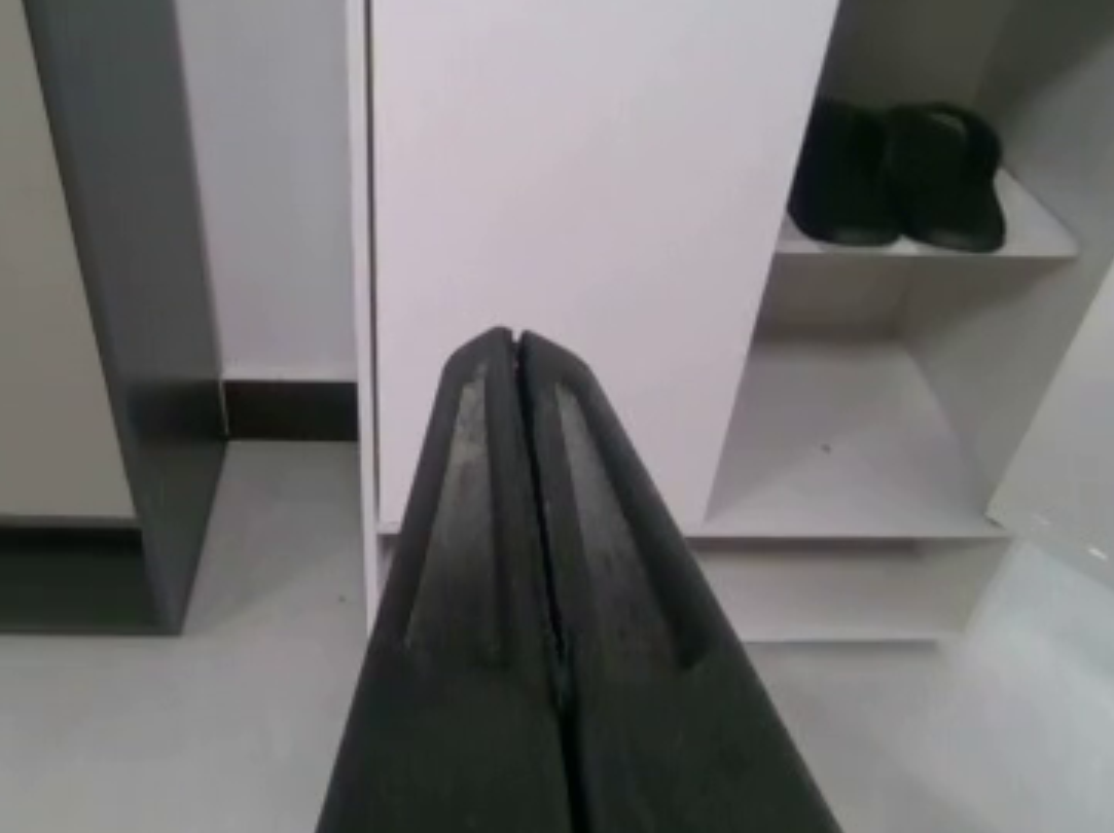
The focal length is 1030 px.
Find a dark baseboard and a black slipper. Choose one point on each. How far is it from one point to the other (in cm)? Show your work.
Dark baseboard: at (276, 408), depth: about 99.1 cm
Black slipper: at (942, 146), depth: about 71.1 cm
Offset across the image: about 53.4 cm
Depth offset = 99.1 - 71.1 = 28.0 cm
Total distance = sqrt(offset across the image^2 + depth offset^2) = sqrt(53.4^2 + 28.0^2) = 60.3 cm
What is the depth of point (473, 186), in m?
0.573
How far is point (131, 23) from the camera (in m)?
0.659
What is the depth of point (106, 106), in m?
0.616
